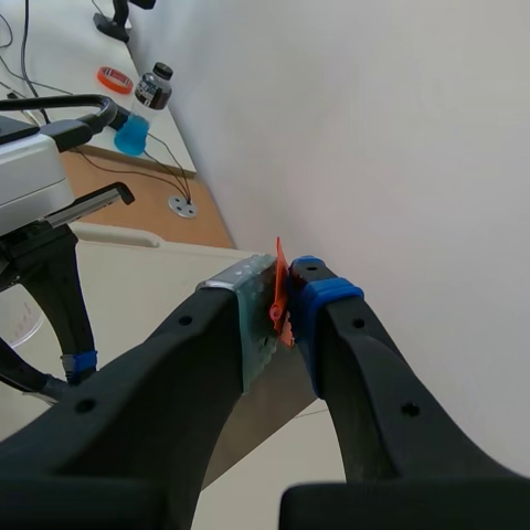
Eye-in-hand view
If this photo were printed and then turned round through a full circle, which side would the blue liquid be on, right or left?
left
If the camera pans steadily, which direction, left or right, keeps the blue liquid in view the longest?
left
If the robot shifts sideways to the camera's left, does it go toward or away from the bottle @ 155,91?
toward
